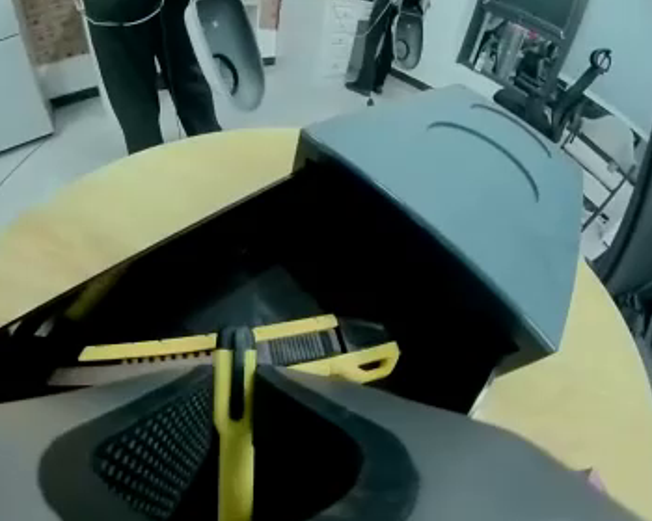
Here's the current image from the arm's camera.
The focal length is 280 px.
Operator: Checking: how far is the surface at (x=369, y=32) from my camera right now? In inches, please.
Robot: Its depth is about 75.6 in.
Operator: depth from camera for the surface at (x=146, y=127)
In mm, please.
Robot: I'd estimate 887 mm.
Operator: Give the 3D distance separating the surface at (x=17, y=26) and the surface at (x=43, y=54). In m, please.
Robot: The distance is about 0.668 m.
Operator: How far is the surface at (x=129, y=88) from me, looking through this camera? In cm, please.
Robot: It's roughly 72.6 cm from the lens.
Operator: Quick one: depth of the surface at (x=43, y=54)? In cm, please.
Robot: Around 96.4 cm.
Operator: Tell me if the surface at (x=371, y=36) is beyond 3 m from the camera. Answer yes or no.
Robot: No.
